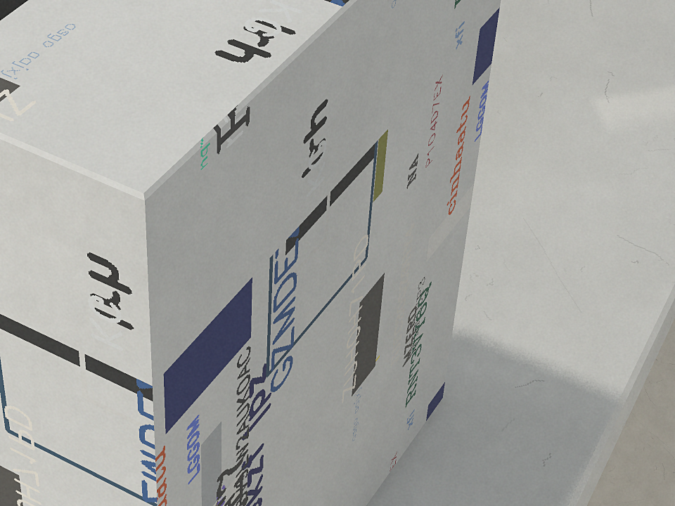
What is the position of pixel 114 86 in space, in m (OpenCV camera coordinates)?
(-0.043, -0.032, 0.297)

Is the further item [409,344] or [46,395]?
[409,344]

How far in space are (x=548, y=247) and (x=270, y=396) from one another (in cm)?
23.5

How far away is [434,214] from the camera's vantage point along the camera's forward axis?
17.03 inches

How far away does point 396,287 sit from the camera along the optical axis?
0.426 metres

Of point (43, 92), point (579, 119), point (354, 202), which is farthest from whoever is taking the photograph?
point (579, 119)

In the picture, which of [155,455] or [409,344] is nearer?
[155,455]

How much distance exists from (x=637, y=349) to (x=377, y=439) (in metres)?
0.123

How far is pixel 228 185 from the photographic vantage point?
0.302 m

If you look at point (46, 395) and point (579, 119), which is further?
point (579, 119)

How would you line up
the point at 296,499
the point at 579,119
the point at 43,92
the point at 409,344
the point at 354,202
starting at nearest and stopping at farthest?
the point at 43,92
the point at 354,202
the point at 296,499
the point at 409,344
the point at 579,119

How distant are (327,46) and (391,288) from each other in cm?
11.6

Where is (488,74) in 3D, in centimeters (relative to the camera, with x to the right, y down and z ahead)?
(4.2, -5.0, 42.8)

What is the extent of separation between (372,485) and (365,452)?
2.4 cm

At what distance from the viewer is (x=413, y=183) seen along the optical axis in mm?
405

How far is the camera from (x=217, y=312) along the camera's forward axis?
321 millimetres

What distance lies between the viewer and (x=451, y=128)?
41.6 centimetres

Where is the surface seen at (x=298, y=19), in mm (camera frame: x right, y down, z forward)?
(-8, -48, 317)

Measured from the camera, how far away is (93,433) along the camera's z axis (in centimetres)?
32.7

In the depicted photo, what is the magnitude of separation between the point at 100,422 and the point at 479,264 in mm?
270

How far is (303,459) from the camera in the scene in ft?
1.344

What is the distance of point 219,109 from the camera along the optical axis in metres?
0.293

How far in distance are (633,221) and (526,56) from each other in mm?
112
